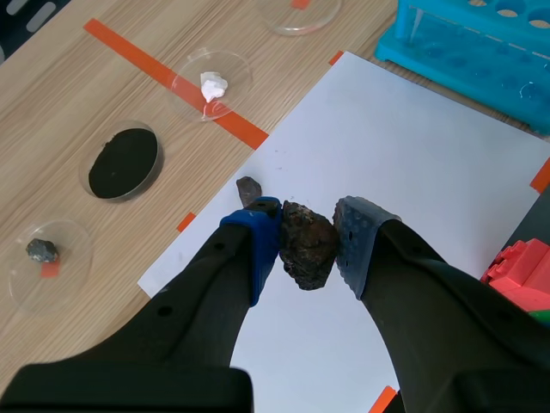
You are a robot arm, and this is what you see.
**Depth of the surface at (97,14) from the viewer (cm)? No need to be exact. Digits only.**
44

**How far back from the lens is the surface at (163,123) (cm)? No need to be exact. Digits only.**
35

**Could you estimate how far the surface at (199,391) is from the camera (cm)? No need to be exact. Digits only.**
5

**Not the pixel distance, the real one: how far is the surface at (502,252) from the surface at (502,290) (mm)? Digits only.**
37

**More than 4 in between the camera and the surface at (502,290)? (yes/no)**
Yes

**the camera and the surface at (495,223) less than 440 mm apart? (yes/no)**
Yes

